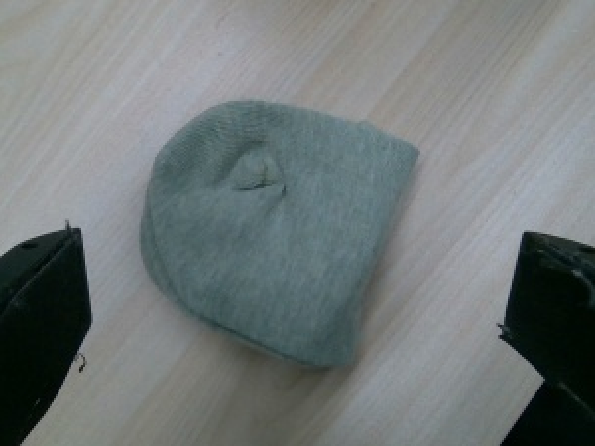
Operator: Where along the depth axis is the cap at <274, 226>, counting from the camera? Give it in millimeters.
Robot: About 143 mm.
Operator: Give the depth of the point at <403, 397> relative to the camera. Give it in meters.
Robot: It's roughly 0.16 m from the lens.
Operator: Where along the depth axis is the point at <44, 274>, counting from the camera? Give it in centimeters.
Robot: I'd say 7 cm.
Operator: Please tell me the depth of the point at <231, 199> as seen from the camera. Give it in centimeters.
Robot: Close to 14 cm.
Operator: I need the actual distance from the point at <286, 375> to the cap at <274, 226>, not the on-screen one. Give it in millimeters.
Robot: Straight line: 57 mm.
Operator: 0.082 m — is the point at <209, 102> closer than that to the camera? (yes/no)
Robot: No.
